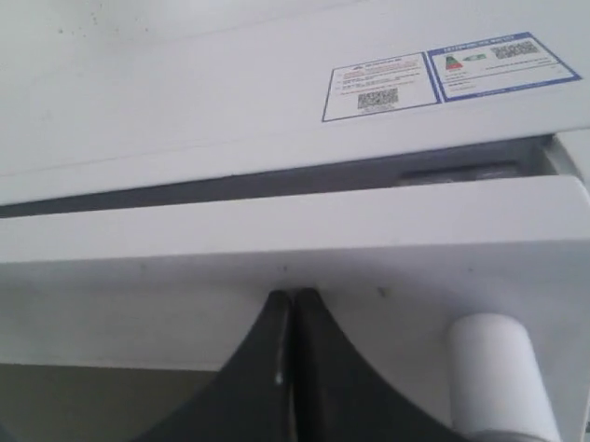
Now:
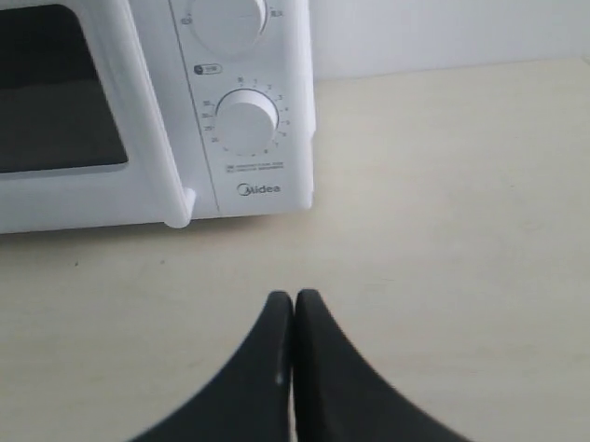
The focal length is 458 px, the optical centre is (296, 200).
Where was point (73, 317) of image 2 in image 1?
out of view
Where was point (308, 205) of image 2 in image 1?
out of view
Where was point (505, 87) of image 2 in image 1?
out of view
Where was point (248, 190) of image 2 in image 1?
out of view
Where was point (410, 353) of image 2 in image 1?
out of view
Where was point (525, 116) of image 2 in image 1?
out of view
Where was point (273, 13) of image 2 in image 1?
out of view
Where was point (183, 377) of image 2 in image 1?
out of view
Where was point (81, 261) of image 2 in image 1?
out of view
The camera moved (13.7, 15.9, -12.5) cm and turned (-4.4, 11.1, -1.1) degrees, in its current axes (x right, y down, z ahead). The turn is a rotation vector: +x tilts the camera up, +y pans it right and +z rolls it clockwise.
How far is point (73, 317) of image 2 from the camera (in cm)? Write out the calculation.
In image 1: out of view, so can't triangulate
Depth by eye ≈ 35.1 cm
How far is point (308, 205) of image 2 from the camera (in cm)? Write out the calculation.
In image 1: out of view, so can't triangulate
Depth by eye ≈ 39.4 cm
